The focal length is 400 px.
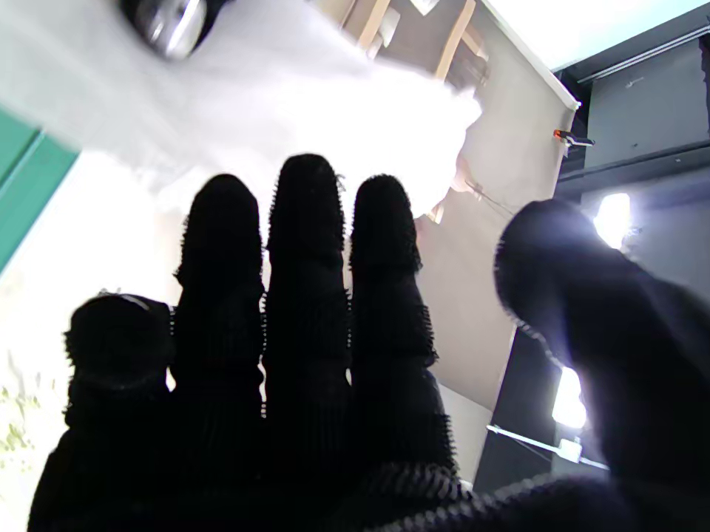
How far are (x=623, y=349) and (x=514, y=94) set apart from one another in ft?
4.30

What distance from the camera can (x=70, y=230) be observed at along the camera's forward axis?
1.833 ft

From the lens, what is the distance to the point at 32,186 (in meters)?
0.34

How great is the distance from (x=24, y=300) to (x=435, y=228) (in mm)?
806

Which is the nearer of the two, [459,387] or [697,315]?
[697,315]

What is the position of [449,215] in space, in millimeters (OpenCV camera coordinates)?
(221, -122, 1004)

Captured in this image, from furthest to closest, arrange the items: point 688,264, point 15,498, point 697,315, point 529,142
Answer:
point 688,264 > point 529,142 > point 15,498 > point 697,315

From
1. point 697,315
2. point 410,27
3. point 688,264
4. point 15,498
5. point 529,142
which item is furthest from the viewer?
point 688,264

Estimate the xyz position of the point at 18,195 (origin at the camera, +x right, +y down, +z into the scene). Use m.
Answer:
(-0.303, -0.064, 0.328)

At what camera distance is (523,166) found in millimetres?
1207

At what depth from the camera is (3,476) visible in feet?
1.64

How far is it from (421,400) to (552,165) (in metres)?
1.39

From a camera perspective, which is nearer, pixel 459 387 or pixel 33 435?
pixel 33 435

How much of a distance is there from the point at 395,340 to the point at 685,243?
3.11 meters

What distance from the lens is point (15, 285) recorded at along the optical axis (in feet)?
1.69

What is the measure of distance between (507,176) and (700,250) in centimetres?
203.2

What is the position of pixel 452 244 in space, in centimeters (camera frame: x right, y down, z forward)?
(22.9, -5.3, 100.6)

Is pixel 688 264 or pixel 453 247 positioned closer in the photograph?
pixel 453 247

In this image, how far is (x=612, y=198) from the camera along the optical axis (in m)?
2.96

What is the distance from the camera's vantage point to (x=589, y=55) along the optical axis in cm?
307.1

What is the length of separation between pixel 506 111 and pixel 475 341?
640 millimetres

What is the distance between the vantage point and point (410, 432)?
0.293ft

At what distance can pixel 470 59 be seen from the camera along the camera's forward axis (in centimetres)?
109.1
